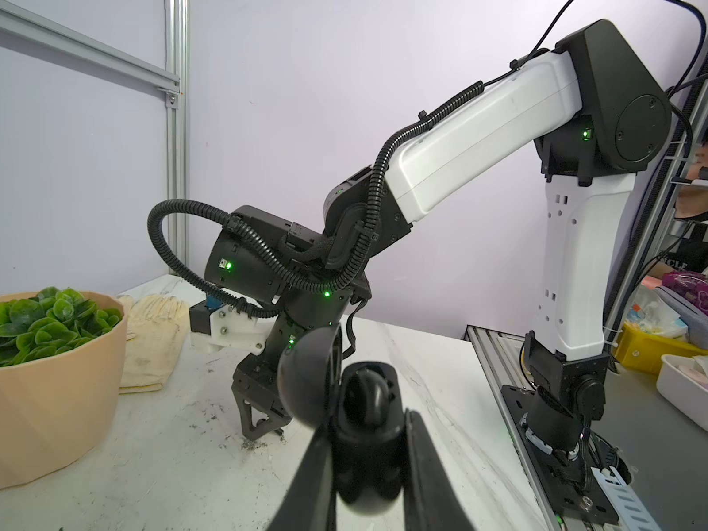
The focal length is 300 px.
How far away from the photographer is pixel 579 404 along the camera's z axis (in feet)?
1.065

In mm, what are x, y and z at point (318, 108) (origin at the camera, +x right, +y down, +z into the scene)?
(-73, -311, 635)

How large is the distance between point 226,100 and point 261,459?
2.118 ft

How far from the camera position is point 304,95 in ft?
2.074

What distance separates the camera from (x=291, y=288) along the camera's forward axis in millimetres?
268

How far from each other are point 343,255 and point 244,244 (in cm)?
8.3

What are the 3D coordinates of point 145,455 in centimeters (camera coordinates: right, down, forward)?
(-20.9, 18.0, 31.9)

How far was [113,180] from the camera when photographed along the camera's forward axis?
22.59 inches

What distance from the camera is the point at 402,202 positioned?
0.248 metres

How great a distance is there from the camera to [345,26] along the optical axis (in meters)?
0.587

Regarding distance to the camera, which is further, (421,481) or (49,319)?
(49,319)

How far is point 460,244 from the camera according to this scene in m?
0.665

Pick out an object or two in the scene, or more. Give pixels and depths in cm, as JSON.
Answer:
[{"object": "black charging case", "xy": [364, 404], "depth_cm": 8.2}]

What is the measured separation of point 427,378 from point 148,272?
636mm

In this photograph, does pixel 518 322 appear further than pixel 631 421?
Yes

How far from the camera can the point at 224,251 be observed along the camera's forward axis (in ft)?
0.833

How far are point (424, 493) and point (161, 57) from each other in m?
0.813
